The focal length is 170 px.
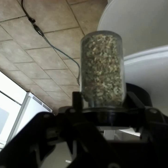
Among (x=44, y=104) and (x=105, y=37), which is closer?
(x=105, y=37)

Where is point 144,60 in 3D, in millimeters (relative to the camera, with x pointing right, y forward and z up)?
(106, 309, 42)

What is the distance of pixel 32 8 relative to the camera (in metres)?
1.069

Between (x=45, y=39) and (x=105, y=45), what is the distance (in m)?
1.217

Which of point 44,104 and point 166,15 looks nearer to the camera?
point 166,15

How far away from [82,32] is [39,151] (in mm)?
1143

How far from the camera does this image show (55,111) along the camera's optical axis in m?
3.015

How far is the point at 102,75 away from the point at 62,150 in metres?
2.962

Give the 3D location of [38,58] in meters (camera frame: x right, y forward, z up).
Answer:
(-0.428, 1.584, 0.236)

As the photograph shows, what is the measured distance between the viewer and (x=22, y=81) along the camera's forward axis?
2.161m

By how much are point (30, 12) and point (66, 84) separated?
3.134 feet

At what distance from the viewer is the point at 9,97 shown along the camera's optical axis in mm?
2111

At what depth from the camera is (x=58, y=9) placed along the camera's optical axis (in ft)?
3.403

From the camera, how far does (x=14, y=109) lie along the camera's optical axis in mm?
2168

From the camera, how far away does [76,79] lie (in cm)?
177.2

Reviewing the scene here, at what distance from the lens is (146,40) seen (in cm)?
62.1

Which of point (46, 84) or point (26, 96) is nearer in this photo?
point (46, 84)

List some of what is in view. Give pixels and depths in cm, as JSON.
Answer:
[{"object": "spice bottle", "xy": [102, 67], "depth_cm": 15.8}]
